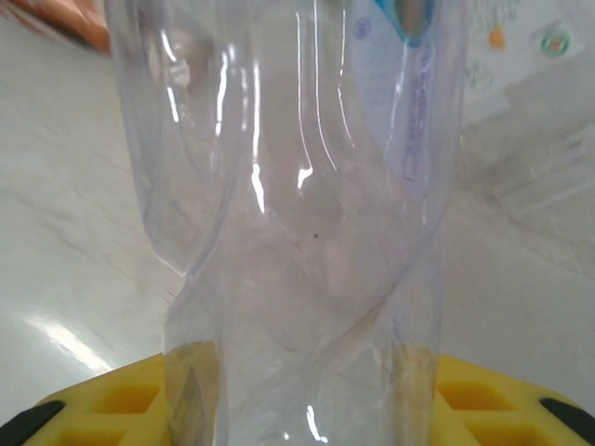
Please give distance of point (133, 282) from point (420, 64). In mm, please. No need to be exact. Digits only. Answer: 202
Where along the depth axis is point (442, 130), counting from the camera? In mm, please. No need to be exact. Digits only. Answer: 208
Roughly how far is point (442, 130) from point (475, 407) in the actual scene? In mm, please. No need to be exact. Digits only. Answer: 171
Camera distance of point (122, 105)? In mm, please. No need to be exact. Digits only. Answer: 220
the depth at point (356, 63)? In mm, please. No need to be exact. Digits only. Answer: 225
